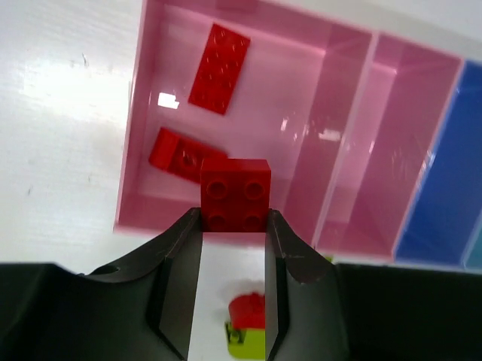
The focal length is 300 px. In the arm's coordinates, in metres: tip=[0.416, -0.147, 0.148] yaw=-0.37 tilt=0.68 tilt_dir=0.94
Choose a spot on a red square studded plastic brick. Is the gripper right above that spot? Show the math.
Red square studded plastic brick: pixel (235, 184)
Spot straight below the gripper: (228, 216)
Error right in the image ≈ 0.001 m
Error up in the image ≈ 0.019 m
Image right, in the arm's axes = (cos(yaw), sin(yaw)) = (cos(-0.37), sin(-0.37)) = (0.932, -0.362)
Image up, in the arm's axes = (-sin(yaw), cos(yaw)) = (0.362, 0.932)
Move = error right × image right + error up × image up = 0.001 × (0.932, -0.362) + 0.019 × (0.362, 0.932) = (0.008, 0.017) m
Target = tip + move = (0.416, -0.147) + (0.008, 0.017) = (0.424, -0.130) m
Length of the move = √(0.008² + 0.017²) = 0.019 m
Lined up (within 0.02 m)? 0.019 < 0.02, so yes
